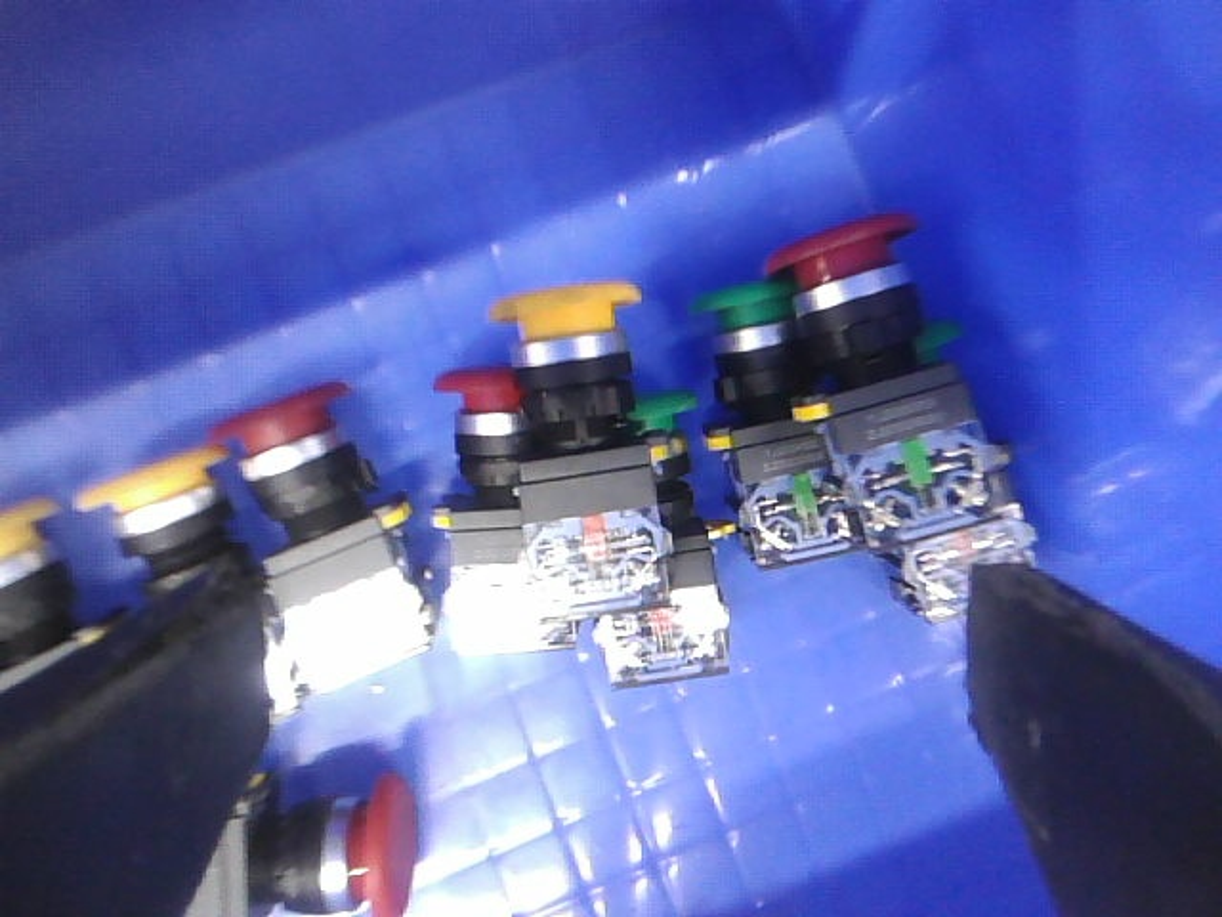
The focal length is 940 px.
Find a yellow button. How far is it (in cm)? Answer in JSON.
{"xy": [564, 304], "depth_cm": 21.3}
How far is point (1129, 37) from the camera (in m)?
0.16
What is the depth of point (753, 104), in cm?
26.3
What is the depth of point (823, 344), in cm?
22.0
